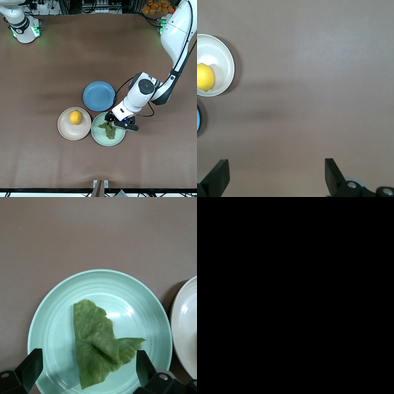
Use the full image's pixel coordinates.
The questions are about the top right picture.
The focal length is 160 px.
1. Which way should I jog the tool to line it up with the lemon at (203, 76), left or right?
The lemon at (203, 76) is positioned to the gripper's left.
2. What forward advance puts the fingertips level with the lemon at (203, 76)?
In the gripper's forward direction, the gap from the tips to the lemon at (203, 76) measures 34.0 centimeters.
